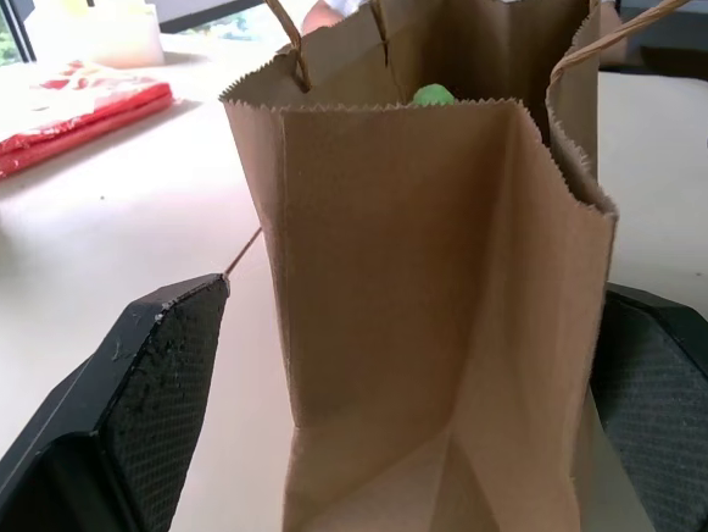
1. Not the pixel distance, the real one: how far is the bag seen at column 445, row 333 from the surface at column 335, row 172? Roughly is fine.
about 5 centimeters
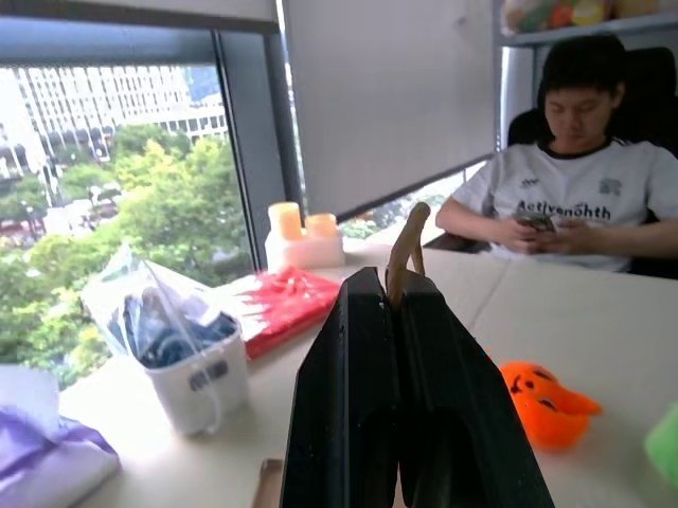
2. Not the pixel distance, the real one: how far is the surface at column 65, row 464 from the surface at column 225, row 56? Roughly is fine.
about 99 centimeters
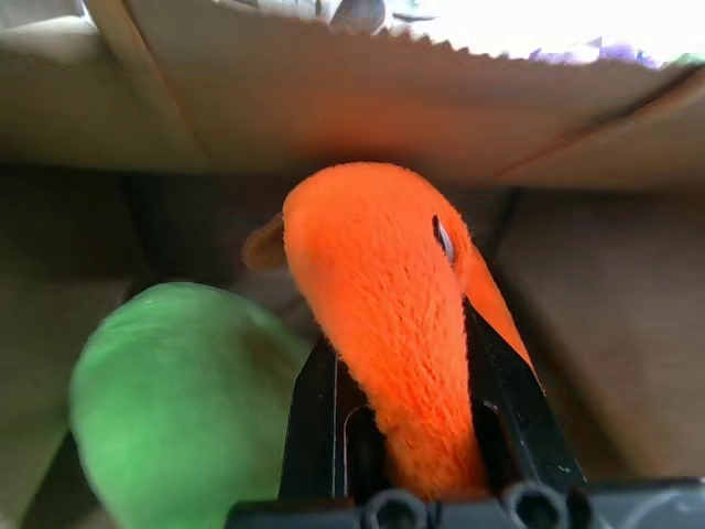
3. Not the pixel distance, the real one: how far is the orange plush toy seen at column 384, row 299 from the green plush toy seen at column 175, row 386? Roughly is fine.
about 8 centimeters
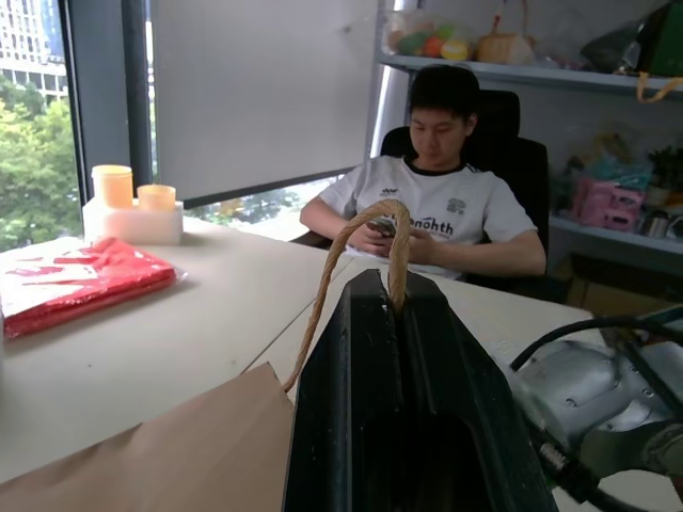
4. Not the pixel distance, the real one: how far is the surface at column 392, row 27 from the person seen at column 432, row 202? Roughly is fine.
about 75 centimeters
